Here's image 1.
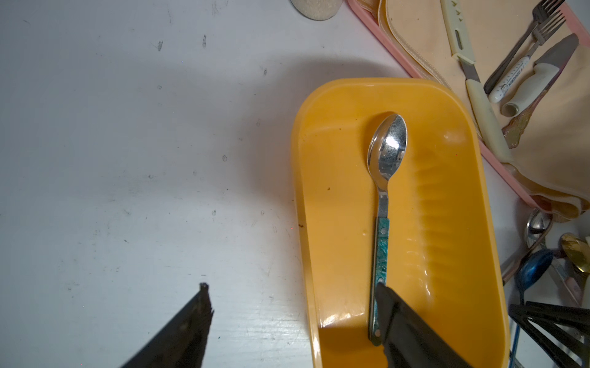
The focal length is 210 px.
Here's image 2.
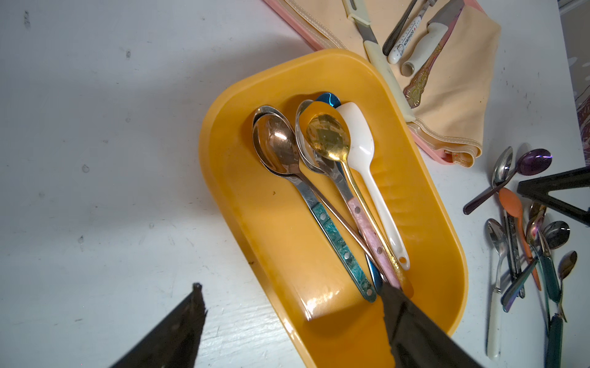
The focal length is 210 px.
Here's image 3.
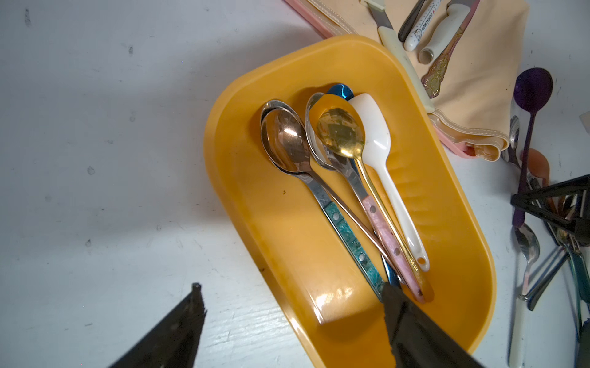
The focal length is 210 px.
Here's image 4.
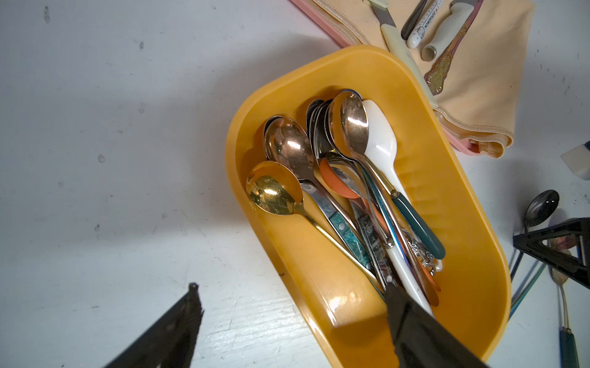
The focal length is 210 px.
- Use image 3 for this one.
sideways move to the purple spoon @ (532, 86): right by 13.7 inches
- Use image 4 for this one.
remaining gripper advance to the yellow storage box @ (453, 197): 3.7 inches
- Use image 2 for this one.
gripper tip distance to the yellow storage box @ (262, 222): 4.0 inches
